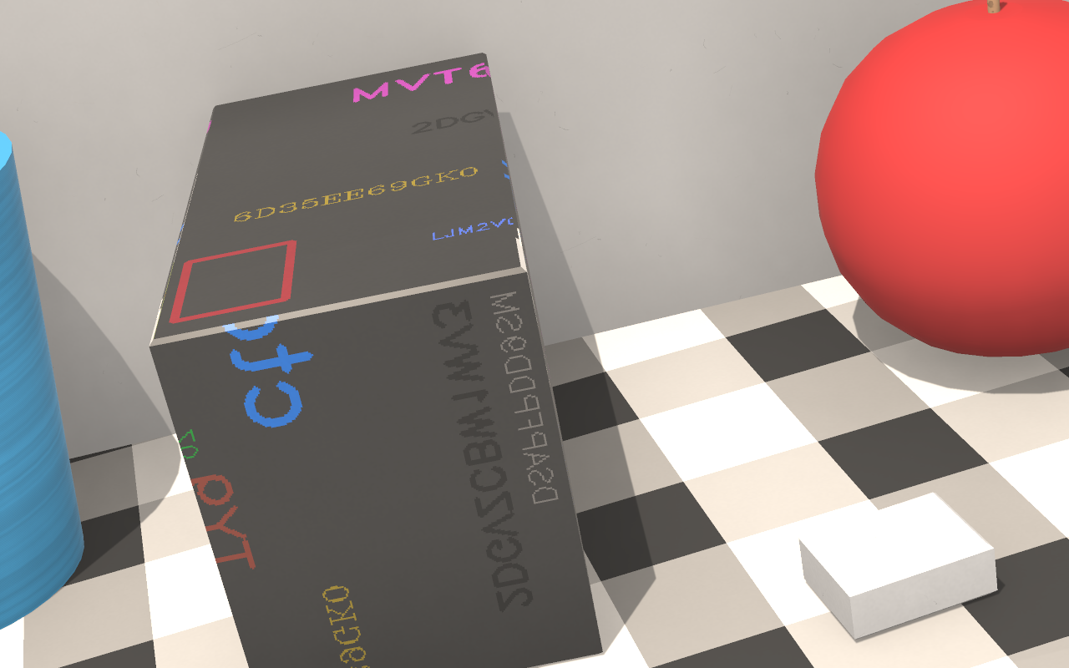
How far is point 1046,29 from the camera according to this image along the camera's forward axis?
1.179 feet

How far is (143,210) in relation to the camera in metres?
0.41

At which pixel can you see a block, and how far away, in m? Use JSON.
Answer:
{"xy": [898, 564], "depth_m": 0.312}

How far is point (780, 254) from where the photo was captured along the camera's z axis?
0.44 metres

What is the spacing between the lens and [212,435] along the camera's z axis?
296 millimetres

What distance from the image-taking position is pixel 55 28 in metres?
0.39

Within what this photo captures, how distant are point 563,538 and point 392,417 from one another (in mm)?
39

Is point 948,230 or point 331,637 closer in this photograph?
point 331,637

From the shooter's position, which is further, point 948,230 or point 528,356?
point 948,230

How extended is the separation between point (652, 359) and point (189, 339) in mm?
158

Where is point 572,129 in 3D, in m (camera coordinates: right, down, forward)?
(0.009, -0.048, 0.416)

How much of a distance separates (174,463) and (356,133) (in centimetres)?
10.3

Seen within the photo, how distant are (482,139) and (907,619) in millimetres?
122

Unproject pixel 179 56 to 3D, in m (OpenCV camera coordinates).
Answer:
(-0.079, -0.062, 0.394)

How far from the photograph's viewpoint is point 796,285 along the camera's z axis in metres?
0.44

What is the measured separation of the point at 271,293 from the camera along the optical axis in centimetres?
29.7

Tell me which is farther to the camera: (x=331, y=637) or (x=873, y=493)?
(x=873, y=493)

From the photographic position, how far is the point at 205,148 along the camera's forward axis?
0.37 m
